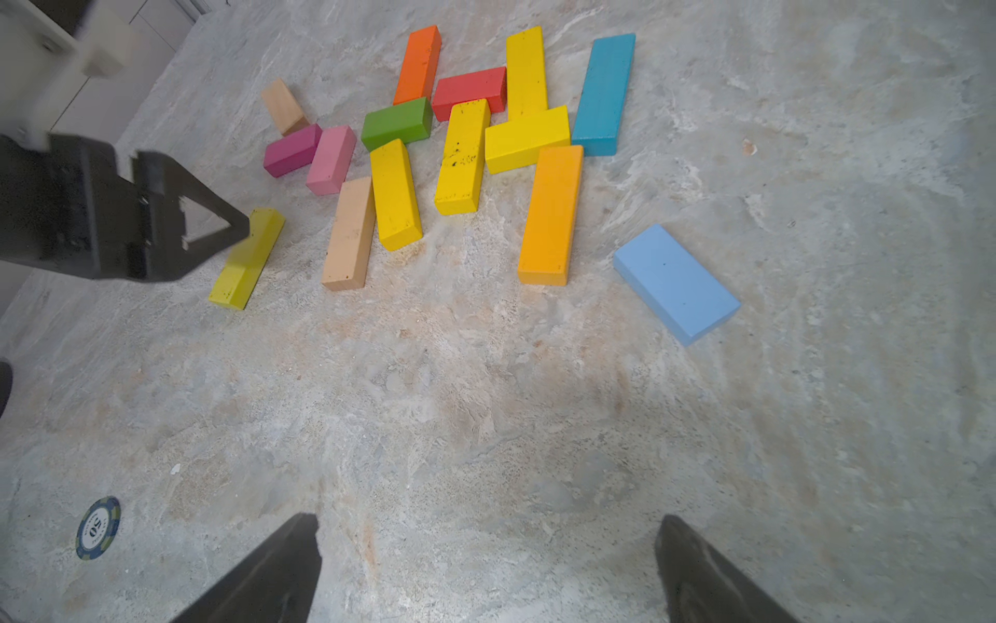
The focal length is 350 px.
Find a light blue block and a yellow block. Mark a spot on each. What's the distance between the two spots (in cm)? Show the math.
Light blue block: at (676, 286), depth ≈ 18.3 cm
Yellow block: at (247, 258), depth ≈ 30.5 cm
Offset in the image plane ≈ 31.0 cm
Depth offset = 30.5 − 18.3 = 12.2 cm
Distance = √(offset in the image plane² + depth offset²) = √(31.0² + 12.2²) = 33.3 cm
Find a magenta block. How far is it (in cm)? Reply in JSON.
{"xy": [292, 152], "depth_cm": 34.2}
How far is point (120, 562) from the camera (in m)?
0.254
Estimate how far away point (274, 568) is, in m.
0.076
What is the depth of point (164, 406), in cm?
29.4
